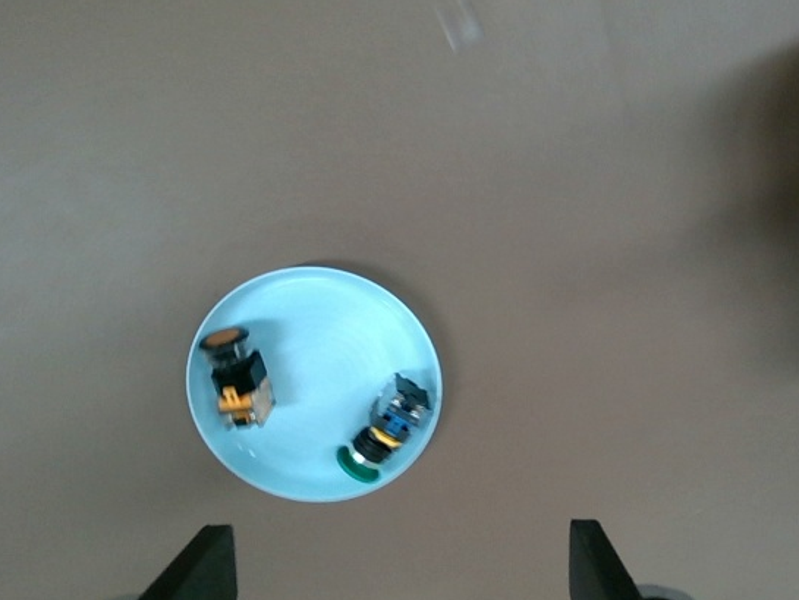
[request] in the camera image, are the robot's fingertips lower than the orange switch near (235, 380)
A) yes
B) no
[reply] A
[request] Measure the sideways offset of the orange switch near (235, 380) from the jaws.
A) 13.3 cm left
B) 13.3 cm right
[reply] A
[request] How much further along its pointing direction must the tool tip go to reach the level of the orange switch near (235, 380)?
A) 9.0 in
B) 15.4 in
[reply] A
